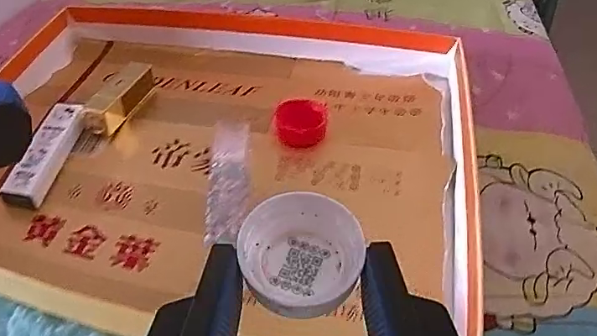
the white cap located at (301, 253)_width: 0.030 metres
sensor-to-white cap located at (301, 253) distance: 0.122 metres
